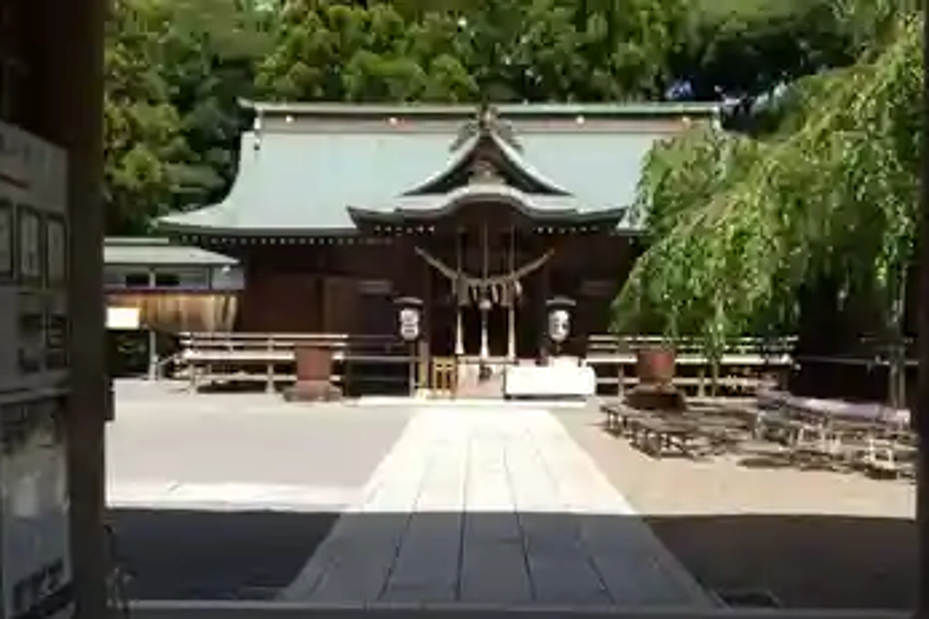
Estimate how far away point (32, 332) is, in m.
5.965
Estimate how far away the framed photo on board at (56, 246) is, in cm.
635.5
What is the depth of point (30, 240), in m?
5.961
